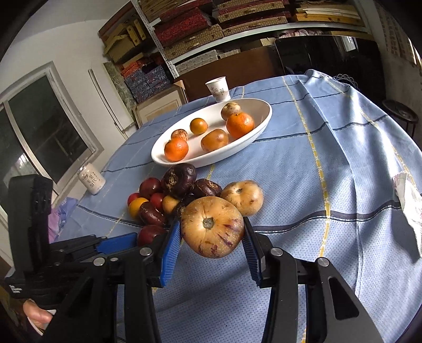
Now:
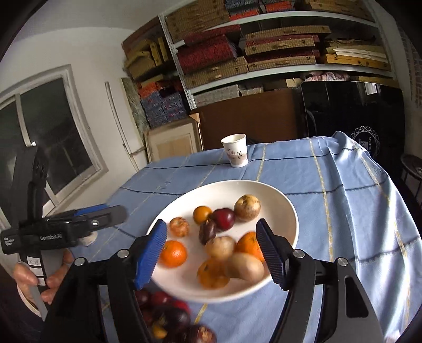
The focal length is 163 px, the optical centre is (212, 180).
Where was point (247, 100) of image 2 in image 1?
[226, 62]
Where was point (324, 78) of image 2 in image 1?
[296, 35]
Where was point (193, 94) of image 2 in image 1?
[174, 64]
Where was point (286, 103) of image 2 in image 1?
[263, 60]
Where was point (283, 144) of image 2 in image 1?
[259, 82]
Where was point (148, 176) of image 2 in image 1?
[144, 130]
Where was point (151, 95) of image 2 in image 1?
[134, 73]
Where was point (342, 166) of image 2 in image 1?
[310, 87]
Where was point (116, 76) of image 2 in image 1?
[98, 62]
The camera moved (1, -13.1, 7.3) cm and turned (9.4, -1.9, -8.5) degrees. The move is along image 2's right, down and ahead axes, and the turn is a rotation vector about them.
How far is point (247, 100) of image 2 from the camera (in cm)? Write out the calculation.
Match in image 1: (226, 62)
Lens distortion: too large to triangulate
Depth ≈ 110.7 cm
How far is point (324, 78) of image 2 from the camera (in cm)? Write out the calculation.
Match in image 1: (296, 35)
Lens distortion: too large to triangulate
Depth ≈ 79.4 cm
